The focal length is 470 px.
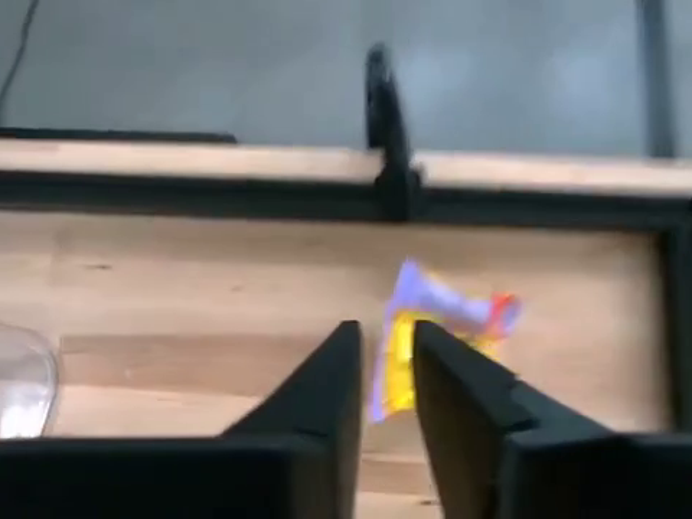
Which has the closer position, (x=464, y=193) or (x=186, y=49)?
(x=464, y=193)

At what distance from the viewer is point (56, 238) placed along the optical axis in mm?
272

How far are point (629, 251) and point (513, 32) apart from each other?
3.360 ft

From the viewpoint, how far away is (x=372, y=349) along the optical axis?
25.5 cm

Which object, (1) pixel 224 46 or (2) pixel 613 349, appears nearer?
(2) pixel 613 349

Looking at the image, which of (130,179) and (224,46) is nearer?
(130,179)

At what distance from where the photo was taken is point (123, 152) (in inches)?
10.75

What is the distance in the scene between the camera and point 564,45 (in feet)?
3.571

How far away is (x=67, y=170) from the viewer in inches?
10.65

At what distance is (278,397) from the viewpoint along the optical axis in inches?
2.69

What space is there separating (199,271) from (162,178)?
0.058 metres

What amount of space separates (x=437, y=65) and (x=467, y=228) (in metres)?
0.947

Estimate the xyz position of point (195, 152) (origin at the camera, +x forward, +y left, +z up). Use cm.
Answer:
(27.2, 8.8, 6.2)

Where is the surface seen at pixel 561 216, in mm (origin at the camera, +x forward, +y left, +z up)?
(250, -116, 23)

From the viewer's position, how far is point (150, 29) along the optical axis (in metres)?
1.147

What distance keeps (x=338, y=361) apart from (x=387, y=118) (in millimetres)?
180

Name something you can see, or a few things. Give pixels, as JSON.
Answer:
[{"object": "loose yellow wrapped candy", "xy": [446, 325]}]

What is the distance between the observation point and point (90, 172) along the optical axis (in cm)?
26.9
